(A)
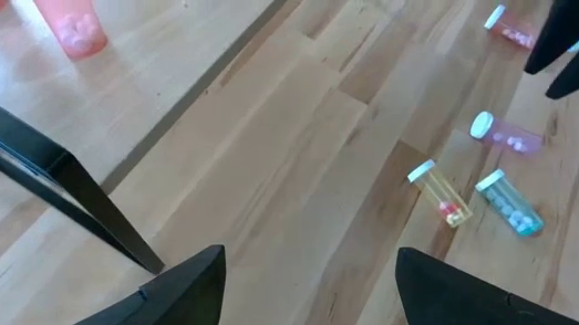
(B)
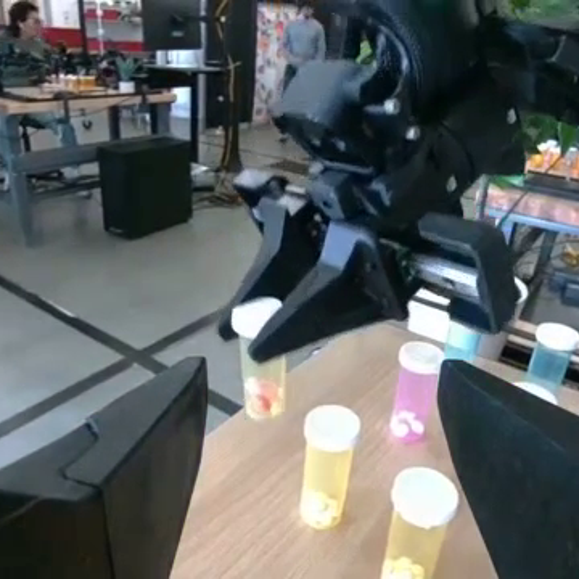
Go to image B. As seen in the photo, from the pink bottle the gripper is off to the left.
